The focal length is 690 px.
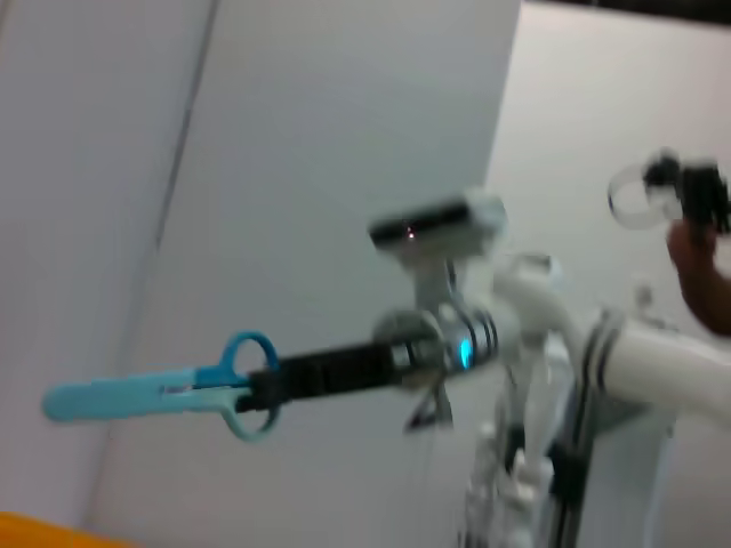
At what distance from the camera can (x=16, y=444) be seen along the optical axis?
0.66 metres

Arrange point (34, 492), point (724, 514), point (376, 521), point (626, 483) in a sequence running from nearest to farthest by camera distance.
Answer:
point (34, 492) → point (376, 521) → point (626, 483) → point (724, 514)

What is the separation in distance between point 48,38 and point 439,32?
505 millimetres

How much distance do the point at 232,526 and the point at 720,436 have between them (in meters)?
2.47

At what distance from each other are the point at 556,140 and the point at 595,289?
0.62 meters

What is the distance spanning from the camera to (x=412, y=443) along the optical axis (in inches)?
34.27

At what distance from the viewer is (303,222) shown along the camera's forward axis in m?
0.90

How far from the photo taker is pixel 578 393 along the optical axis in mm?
2089

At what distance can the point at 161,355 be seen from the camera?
2.916 feet

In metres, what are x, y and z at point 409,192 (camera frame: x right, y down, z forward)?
(0.066, -0.109, 0.893)

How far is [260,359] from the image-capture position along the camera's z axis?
0.88 m

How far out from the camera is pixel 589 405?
2.05m

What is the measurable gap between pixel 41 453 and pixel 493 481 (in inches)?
73.08

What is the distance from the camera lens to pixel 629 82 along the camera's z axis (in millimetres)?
2880

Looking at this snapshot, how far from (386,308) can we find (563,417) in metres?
1.41

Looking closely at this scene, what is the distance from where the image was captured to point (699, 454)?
2744 mm

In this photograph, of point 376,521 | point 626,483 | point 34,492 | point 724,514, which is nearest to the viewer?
point 34,492

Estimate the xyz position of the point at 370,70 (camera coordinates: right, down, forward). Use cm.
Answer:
(1.7, -27.0, 90.9)

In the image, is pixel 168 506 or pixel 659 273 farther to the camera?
pixel 659 273

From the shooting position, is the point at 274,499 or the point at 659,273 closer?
the point at 274,499

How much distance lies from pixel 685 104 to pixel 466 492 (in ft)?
5.80

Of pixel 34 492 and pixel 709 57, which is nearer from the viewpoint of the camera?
pixel 34 492

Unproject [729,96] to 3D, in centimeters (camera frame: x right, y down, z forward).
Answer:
(149.1, -72.7, 281.9)
